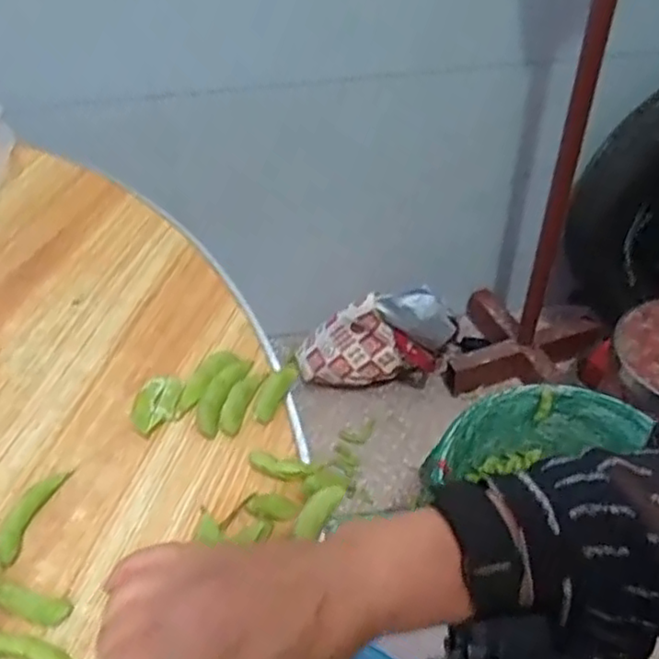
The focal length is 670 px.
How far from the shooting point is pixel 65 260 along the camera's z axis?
53.5 cm

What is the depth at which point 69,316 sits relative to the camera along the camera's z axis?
48.8 centimetres

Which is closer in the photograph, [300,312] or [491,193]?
[491,193]

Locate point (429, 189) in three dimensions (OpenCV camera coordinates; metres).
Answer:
(0.255, -0.358, 1.723)

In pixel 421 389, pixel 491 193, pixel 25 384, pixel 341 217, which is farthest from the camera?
pixel 341 217

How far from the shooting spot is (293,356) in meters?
1.51

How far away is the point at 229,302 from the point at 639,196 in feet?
3.28

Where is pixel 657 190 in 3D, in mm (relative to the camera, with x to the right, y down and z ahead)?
(586, -249, 1205)

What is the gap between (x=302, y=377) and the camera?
4.622 feet

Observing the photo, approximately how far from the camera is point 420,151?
1600mm

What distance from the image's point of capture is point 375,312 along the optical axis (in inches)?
50.96

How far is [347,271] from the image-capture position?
6.803 feet

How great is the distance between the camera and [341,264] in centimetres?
206.0

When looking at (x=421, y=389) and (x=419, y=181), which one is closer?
(x=421, y=389)

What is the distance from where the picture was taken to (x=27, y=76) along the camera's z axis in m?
1.81

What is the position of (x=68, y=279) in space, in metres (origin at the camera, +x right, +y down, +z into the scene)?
(-0.201, -0.039, 0.519)

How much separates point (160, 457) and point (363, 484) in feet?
3.01

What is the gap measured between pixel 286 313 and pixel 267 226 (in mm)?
340

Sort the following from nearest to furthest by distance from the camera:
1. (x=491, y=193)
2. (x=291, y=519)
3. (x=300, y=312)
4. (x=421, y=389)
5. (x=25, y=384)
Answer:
(x=291, y=519) < (x=25, y=384) < (x=421, y=389) < (x=491, y=193) < (x=300, y=312)

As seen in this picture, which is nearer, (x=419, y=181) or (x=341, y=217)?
(x=419, y=181)

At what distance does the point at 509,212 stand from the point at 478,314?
33.5 cm

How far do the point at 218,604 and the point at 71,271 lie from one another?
0.34 meters

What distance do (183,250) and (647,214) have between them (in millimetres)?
1009
